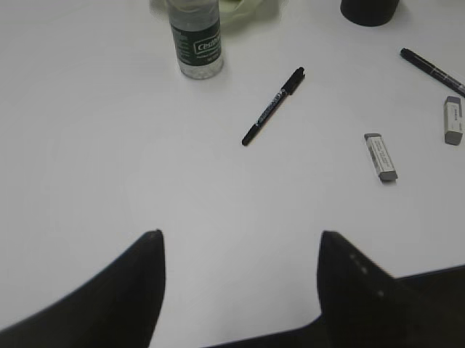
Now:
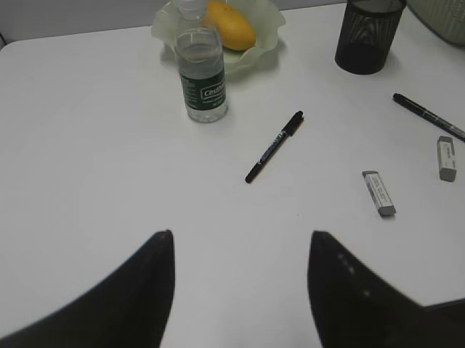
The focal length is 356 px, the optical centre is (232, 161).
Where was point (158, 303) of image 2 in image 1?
on the gripper
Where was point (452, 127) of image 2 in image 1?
[461, 86]
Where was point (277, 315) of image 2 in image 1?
[273, 282]
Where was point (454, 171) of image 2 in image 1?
[460, 134]
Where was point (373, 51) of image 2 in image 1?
[383, 0]
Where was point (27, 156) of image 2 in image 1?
[10, 115]
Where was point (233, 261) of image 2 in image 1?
[229, 227]
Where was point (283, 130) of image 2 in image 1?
[283, 89]
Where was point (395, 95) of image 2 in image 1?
[403, 50]
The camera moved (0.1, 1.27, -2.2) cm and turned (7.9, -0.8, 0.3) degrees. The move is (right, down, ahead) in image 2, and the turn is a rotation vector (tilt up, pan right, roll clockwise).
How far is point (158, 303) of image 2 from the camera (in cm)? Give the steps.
In image 1: it moves with the camera, so can't triangulate
Depth by eye: about 10.0 cm
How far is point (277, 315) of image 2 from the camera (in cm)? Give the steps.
In image 1: (273, 282)
Lens distortion: small
Corrected for the turn = (273, 282) rotated by (-7.9, 0.8, -0.3) degrees = (281, 340)
Parallax in y = 340 - 315 = 25 px
Pixels from centre = 340 - 161 = 179 px
Depth = (focal length * move down - pixels from centre * move ahead) / parallax = (356 * 1.27 - 179 * (-2.2)) / 25 = (452.12 - (-393.8)) / 25 = 845.92 / 25 = 33.8 cm
